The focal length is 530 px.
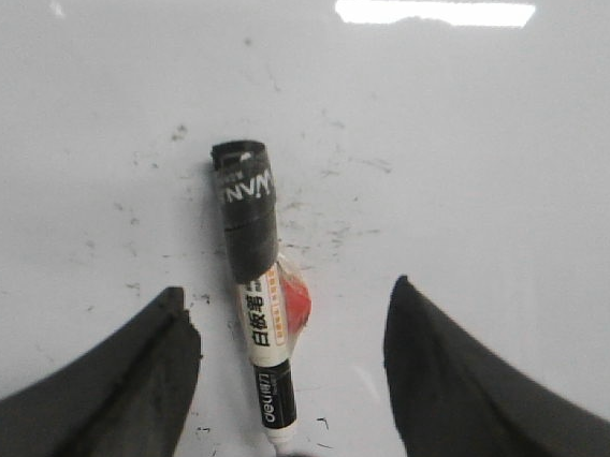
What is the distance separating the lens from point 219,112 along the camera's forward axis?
7.55 inches

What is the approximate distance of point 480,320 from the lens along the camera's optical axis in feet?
0.728

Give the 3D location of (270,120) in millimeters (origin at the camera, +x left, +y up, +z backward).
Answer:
(13, 40, -193)

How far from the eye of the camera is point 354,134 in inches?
7.72

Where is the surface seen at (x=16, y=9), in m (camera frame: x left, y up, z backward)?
(0.099, 0.075, -0.178)

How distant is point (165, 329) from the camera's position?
10.0cm

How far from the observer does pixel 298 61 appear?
186mm

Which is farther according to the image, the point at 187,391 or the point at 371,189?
the point at 371,189

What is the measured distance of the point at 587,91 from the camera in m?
0.192

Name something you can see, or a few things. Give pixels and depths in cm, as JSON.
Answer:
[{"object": "black-and-white marker", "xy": [258, 309], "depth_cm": 19.3}]

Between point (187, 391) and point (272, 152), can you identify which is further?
point (272, 152)

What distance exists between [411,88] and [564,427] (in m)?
0.143

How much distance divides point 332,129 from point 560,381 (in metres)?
0.146

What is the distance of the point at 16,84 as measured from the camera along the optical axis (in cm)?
18.6

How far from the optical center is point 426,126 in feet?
0.641

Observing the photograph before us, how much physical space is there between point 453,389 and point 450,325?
0.63 inches

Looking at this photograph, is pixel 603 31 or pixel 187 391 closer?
pixel 187 391

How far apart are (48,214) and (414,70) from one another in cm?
14.8
